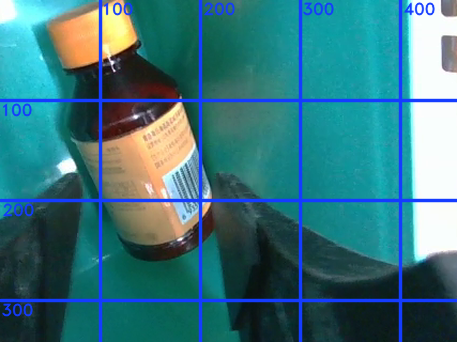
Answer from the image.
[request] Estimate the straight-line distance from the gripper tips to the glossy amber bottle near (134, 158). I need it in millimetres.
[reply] 9 millimeters
